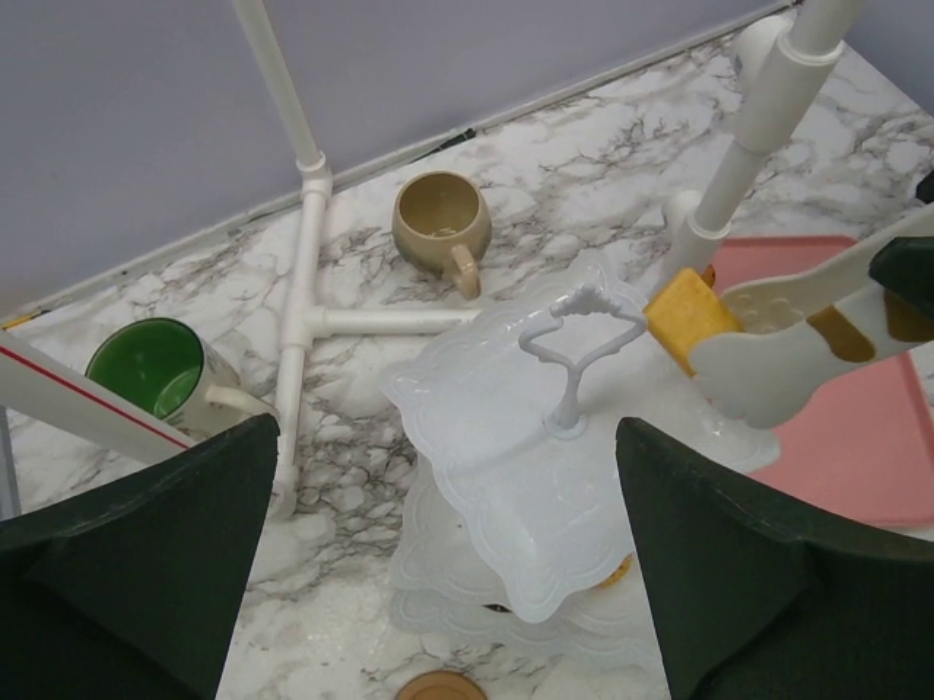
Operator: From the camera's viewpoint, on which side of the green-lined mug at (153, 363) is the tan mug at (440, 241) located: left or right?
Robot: right
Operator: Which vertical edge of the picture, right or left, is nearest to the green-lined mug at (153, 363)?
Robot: left
